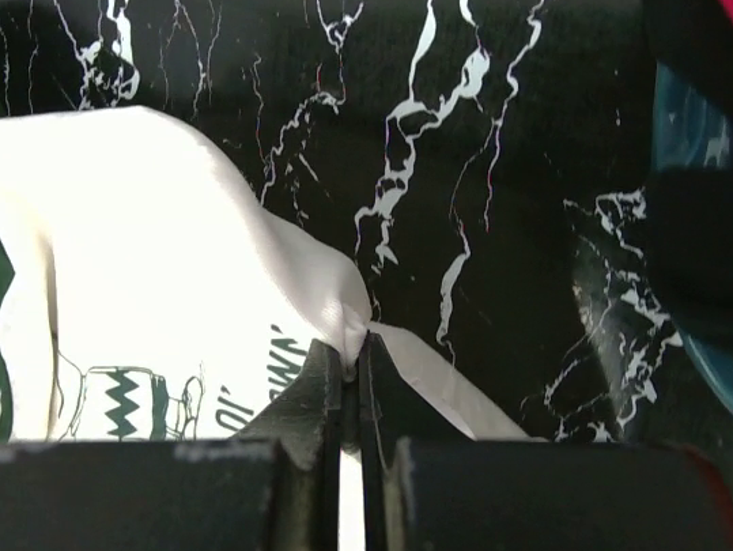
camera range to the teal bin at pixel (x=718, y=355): 14.2 cm
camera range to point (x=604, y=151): 22.1 cm
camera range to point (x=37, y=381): 41.2 cm
